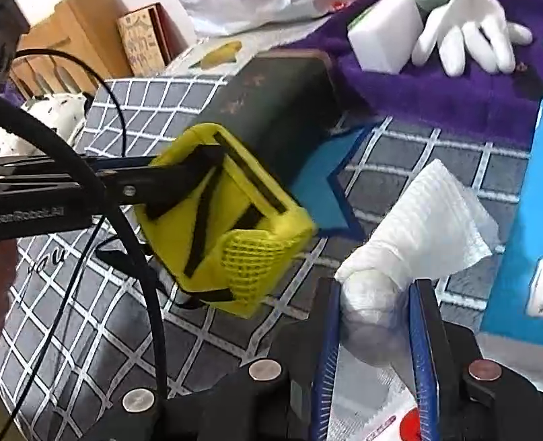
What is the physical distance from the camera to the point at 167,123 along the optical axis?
1.477 ft

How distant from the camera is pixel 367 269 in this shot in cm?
11.6

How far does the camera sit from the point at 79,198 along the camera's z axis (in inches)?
6.27

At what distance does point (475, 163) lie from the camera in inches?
10.03

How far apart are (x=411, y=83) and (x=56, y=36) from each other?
108.5 centimetres

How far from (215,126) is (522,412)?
0.21 meters

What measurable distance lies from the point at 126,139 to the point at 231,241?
0.33 meters

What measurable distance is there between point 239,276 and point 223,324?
8.0 cm

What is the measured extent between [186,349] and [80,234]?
0.658 feet

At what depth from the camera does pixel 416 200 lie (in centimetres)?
14.6

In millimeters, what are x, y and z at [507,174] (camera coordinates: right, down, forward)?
(153, -29, 239)

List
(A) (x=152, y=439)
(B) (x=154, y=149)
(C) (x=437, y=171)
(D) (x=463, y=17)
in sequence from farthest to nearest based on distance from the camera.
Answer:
(B) (x=154, y=149)
(D) (x=463, y=17)
(C) (x=437, y=171)
(A) (x=152, y=439)

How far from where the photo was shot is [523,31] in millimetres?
298

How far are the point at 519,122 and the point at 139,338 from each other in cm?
29.9

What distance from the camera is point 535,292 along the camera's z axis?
13.5 cm

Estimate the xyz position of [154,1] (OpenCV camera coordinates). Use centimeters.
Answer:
(-30.1, -49.2, 84.6)

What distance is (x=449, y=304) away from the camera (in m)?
0.21

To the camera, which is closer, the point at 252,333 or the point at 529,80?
the point at 252,333

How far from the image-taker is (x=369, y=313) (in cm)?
10.7

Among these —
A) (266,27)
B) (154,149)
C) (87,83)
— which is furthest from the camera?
(87,83)

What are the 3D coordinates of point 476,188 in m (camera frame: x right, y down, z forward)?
(0.132, -0.020, 0.243)

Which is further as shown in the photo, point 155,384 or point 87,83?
point 87,83

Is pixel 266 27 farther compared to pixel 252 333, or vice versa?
pixel 266 27
